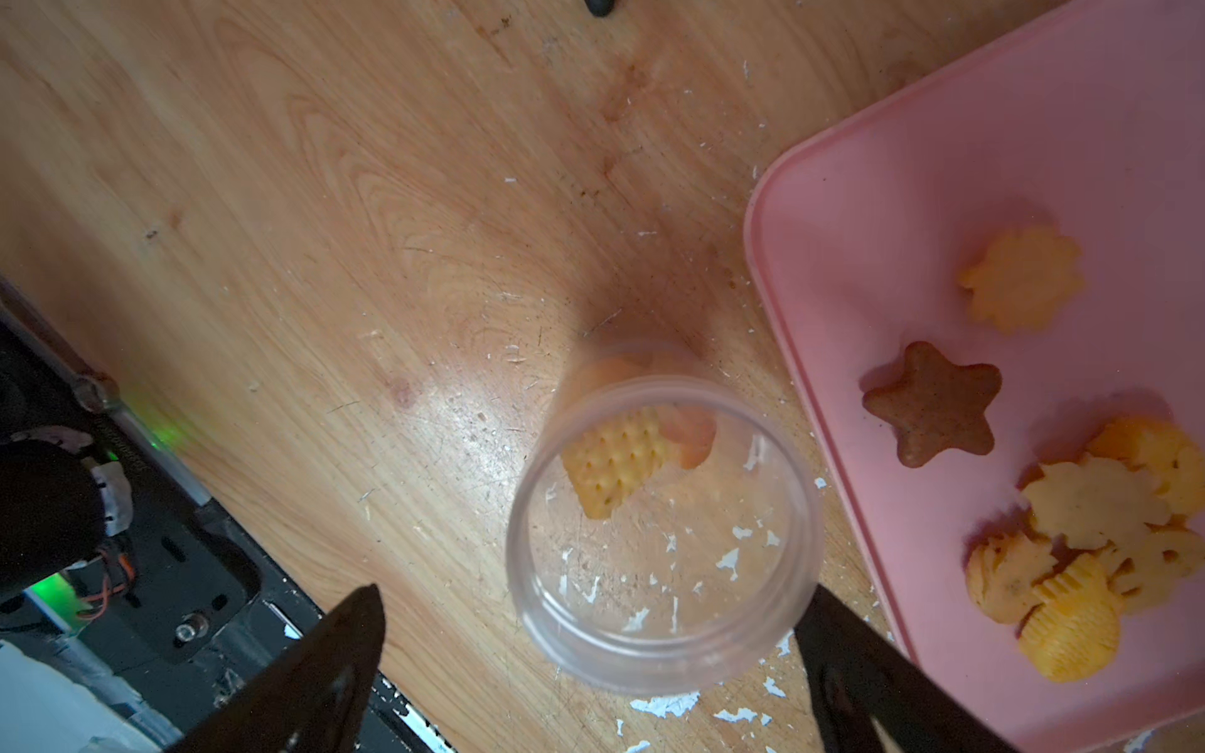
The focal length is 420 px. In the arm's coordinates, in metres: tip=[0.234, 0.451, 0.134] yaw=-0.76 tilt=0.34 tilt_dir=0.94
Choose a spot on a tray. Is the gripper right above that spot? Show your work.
Tray: at (1056, 129)
Where the gripper would land: (599, 504)
Offset right in the picture ≈ 0.189 m
Offset up in the picture ≈ 0.132 m
Picture right, in the arm's axes = (cos(yaw), sin(yaw)) = (cos(-0.76), sin(-0.76)) = (0.725, -0.689)
Picture up, in the arm's axes = (-sin(yaw), cos(yaw)) = (0.689, 0.725)
Move = offset right · picture right + offset up · picture up = 0.189 · (0.725, -0.689) + 0.132 · (0.689, 0.725) = (0.228, -0.035) m
Target = tip + move = (0.234, 0.451) + (0.228, -0.035) = (0.462, 0.416) m
Distance to move = √(0.228² + (-0.035)²) = 0.231 m
Lined up (within 0.02 m)? 0.231 ≥ 0.02, so no
